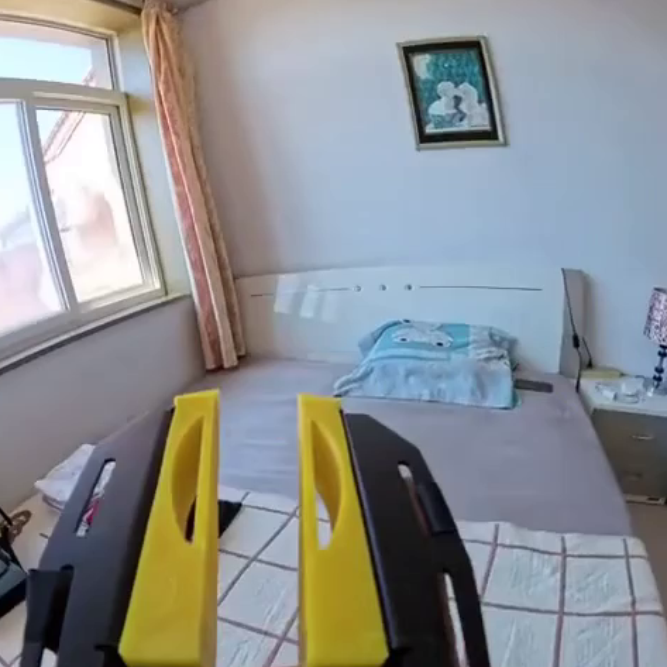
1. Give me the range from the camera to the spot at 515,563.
77.6 cm
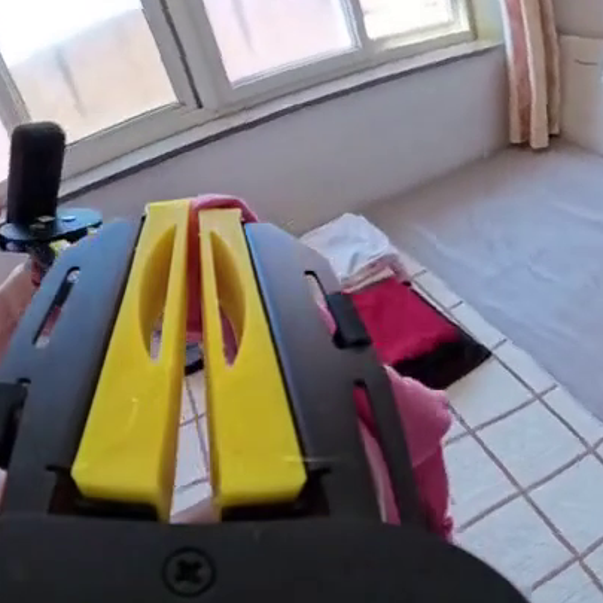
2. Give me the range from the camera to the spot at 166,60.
147.0 cm
